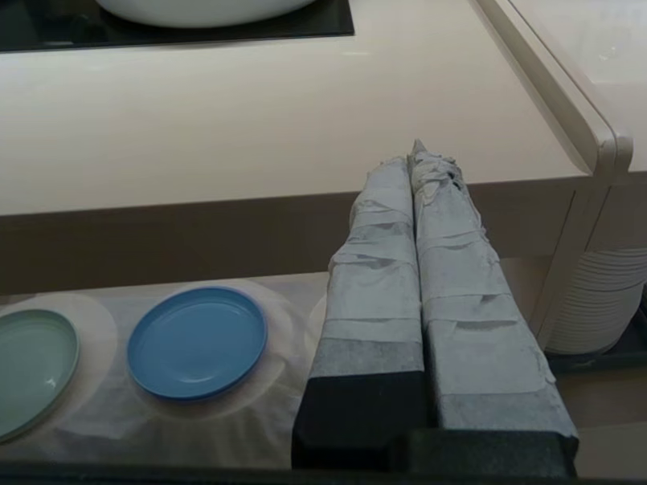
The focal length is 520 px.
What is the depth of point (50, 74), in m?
0.51
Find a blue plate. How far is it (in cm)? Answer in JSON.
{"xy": [195, 347], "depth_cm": 73.4}
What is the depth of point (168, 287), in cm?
82.7
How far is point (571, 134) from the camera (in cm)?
41.9
